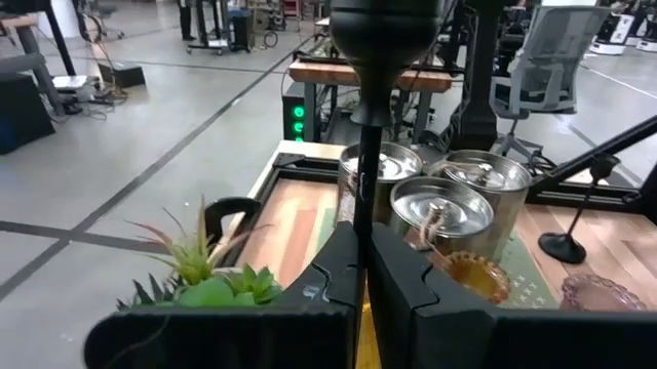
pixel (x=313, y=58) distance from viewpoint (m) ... 1.8
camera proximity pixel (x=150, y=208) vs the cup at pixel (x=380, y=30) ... cup at pixel (x=380, y=30)
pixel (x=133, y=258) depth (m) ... 1.6
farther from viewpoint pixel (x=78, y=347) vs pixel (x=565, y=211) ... pixel (x=78, y=347)
